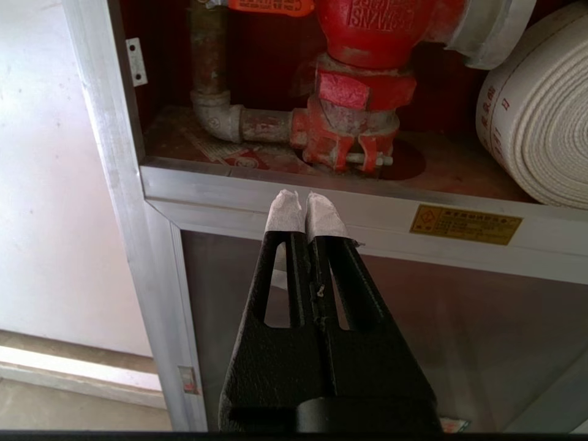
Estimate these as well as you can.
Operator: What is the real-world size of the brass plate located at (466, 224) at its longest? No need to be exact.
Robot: 94mm
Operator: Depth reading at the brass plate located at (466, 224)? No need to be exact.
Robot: 371mm
